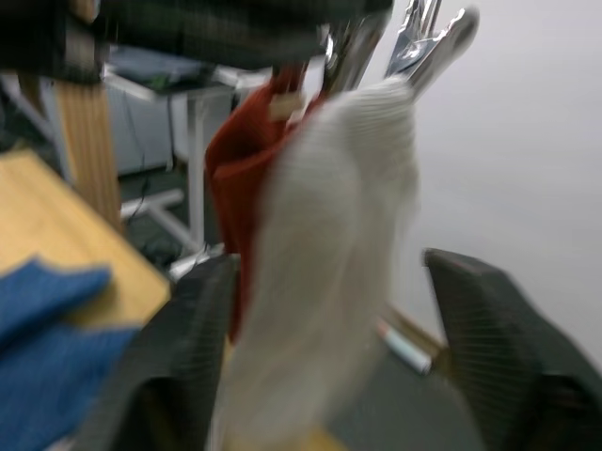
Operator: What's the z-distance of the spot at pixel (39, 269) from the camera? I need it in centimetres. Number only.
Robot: 30.5
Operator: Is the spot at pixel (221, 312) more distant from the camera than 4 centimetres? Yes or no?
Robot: Yes
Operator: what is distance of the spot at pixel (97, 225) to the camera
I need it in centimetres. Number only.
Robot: 39.0
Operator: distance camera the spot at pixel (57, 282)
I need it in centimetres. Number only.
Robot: 29.4
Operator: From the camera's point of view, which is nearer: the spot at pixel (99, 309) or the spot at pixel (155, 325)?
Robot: spot at pixel (155, 325)
